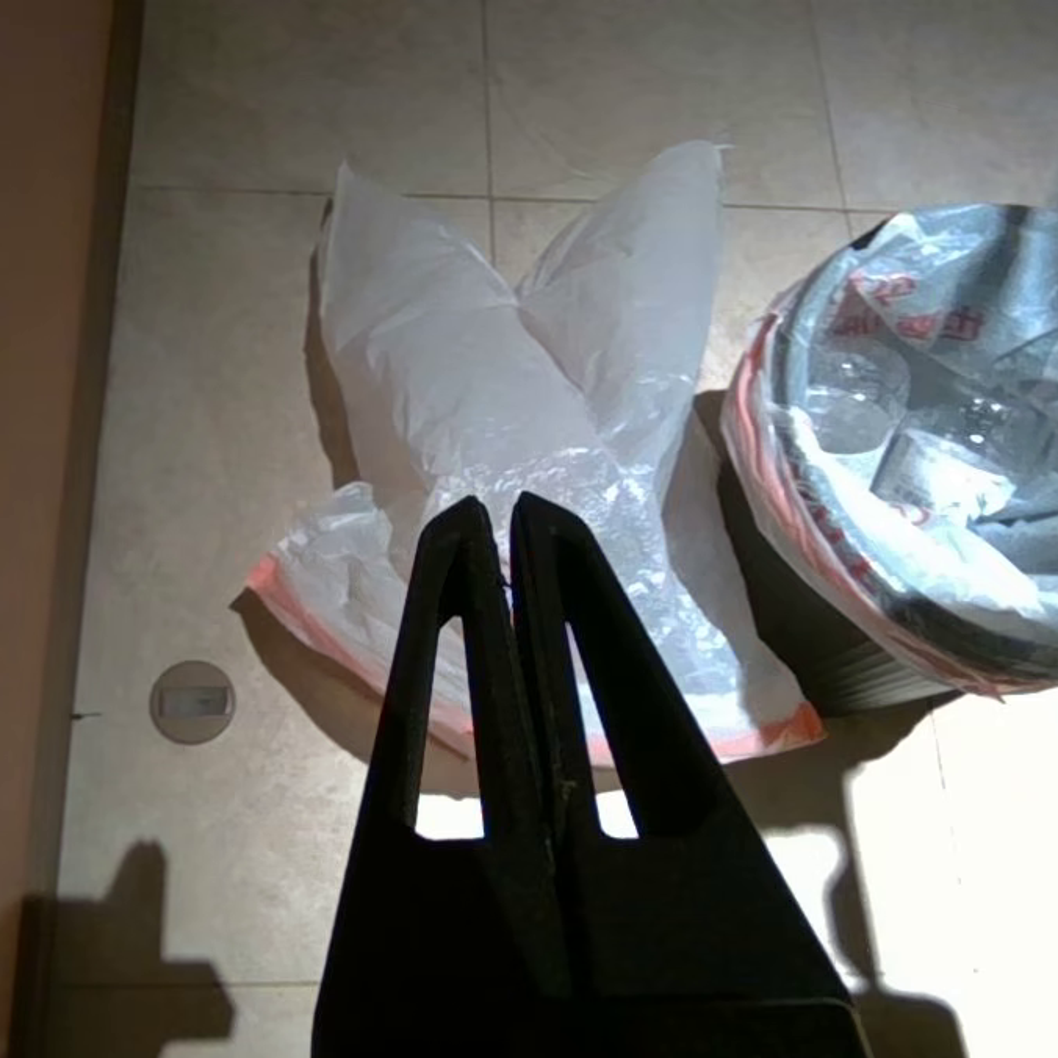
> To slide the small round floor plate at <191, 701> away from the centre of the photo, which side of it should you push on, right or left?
right
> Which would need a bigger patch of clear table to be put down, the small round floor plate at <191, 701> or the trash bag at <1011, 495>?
the trash bag
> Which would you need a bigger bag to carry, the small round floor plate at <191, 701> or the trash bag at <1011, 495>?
the trash bag
